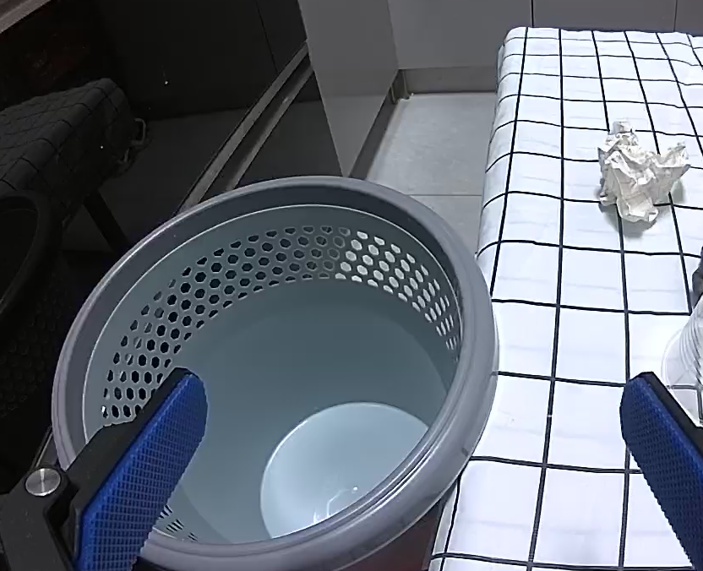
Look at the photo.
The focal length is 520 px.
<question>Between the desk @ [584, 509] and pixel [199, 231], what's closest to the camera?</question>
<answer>The desk @ [584, 509].</answer>
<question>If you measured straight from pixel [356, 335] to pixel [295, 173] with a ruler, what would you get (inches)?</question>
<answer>~15 in.</answer>
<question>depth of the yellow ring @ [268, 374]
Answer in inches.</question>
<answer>There isn't a yellow ring in this view.</answer>
